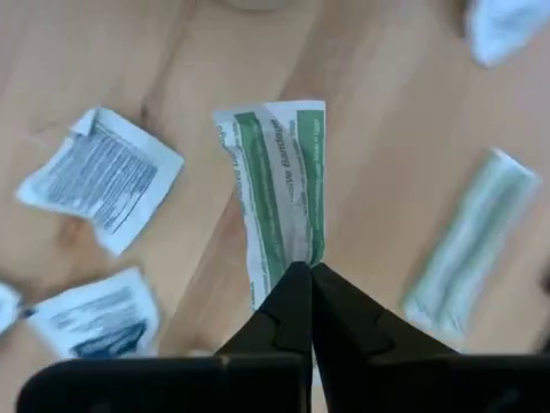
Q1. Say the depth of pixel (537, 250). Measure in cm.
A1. Approximately 17.9 centimetres.

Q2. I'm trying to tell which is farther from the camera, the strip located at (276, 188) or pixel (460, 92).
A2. Looks like pixel (460, 92).

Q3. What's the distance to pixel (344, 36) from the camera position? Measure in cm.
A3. I'd estimate 14.4 centimetres.

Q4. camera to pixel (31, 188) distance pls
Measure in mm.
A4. Around 139 millimetres.

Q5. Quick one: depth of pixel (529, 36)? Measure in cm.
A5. That's 15.5 centimetres.

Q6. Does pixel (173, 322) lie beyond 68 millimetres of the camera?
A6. yep

